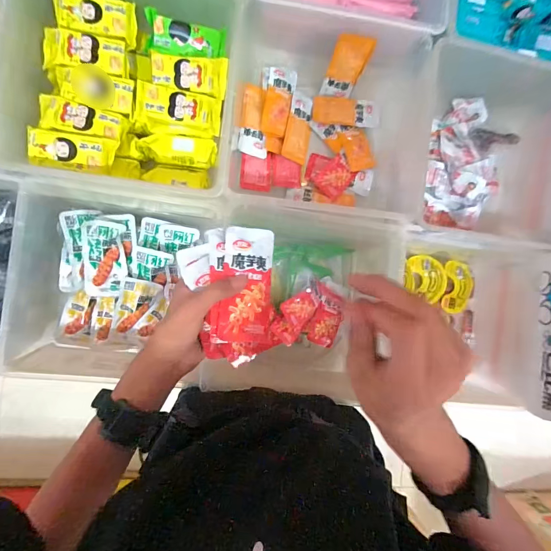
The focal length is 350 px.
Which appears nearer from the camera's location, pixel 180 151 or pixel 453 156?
pixel 180 151

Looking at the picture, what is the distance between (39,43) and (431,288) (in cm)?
76.6

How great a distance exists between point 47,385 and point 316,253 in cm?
126.6

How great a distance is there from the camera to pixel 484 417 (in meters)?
1.991

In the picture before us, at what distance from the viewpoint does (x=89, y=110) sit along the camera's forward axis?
1.584 feet

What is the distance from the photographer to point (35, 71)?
0.475m

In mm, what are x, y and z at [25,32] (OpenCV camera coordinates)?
(-328, -318, 451)

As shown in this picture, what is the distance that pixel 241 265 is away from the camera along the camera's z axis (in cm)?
37.1

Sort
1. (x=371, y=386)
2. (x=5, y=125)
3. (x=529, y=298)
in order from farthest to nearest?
(x=529, y=298) > (x=5, y=125) > (x=371, y=386)

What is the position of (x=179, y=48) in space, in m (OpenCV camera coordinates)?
(-0.140, -0.333, 0.507)

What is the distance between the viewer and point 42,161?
0.466m

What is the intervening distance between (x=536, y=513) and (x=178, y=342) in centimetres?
170.8

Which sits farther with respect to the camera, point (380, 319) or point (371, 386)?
point (371, 386)

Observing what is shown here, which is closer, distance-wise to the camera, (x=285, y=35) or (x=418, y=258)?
(x=285, y=35)

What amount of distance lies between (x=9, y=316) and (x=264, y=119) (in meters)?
0.497

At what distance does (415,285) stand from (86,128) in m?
0.636

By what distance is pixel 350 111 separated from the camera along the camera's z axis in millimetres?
608

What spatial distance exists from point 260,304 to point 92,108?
1.230 feet

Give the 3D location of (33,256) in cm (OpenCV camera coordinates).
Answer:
(-39.0, -3.0, 55.7)

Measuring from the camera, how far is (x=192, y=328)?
0.352 meters

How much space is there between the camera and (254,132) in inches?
22.90

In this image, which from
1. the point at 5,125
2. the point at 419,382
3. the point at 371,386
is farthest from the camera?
the point at 5,125

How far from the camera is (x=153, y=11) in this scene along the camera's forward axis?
0.488 meters
